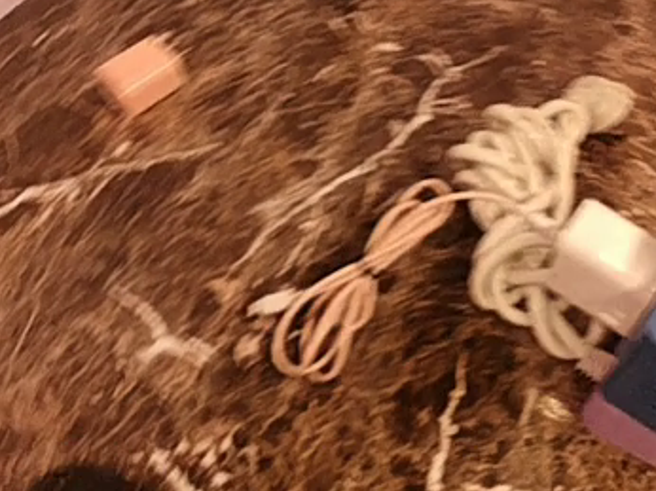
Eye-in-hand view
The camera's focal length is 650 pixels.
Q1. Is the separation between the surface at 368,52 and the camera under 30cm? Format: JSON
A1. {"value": false}

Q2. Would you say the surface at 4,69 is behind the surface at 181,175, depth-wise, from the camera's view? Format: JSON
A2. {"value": true}

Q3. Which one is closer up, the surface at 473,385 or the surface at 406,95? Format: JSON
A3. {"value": "surface at 473,385"}

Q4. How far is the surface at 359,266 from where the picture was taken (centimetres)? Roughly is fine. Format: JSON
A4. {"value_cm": 28}

